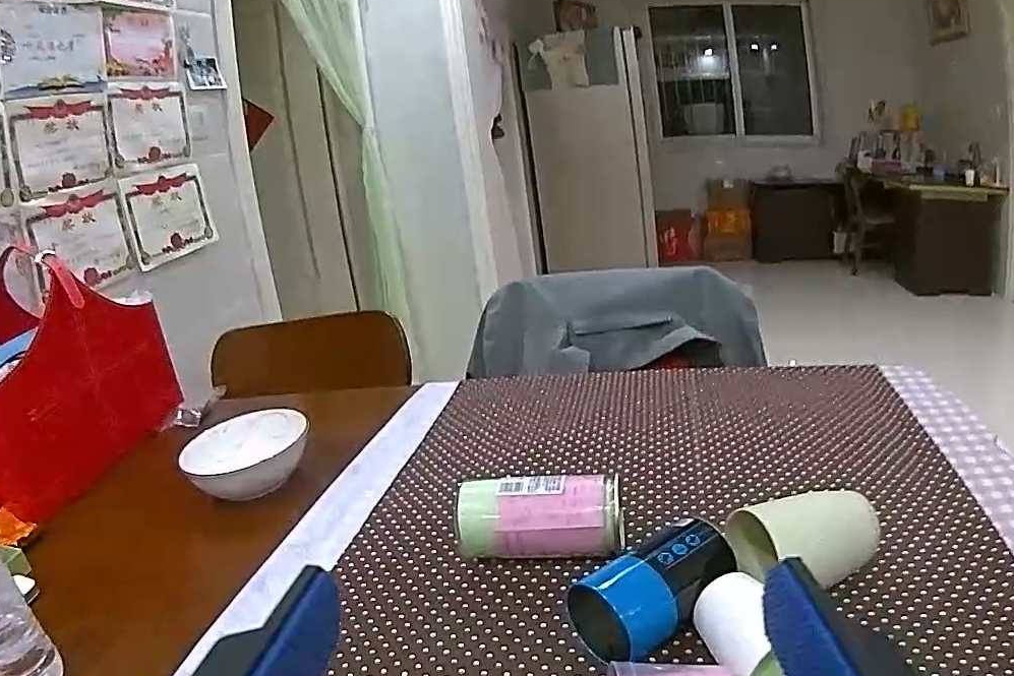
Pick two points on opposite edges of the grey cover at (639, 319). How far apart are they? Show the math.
Real size ≈ 49.4 cm
Edge pixels: (478, 326), (757, 315)
Apparent size = √((757 - 478)² + (326 - 315)²) = 279 px
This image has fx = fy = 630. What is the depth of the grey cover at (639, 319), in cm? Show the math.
Distance from the camera = focal length · real size / apparent size = 630 · 49.4 / 279 = 111.5 cm
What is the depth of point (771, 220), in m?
4.345
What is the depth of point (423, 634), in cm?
44.3
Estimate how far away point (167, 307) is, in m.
1.184
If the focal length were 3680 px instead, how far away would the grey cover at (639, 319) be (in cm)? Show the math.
Distance from the camera = focal length · real size / apparent size = 3680 · 49.4 / 279 = 651.6 cm
